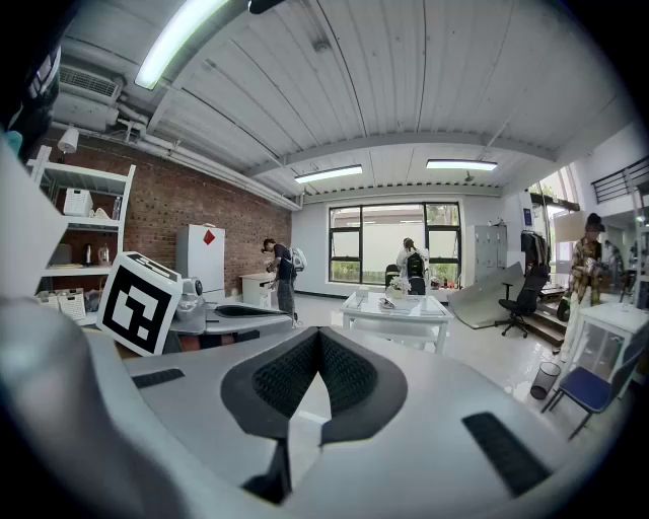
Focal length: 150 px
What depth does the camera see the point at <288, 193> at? Maybe 4.1 m.
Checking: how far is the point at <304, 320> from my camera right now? Approximately 2.7 m.
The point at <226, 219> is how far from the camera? Roughly 2.6 m.
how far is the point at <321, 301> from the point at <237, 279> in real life About 2.1 m.
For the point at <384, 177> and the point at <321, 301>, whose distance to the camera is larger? The point at <321, 301> is farther.
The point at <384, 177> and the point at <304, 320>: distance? Just about 3.4 m.
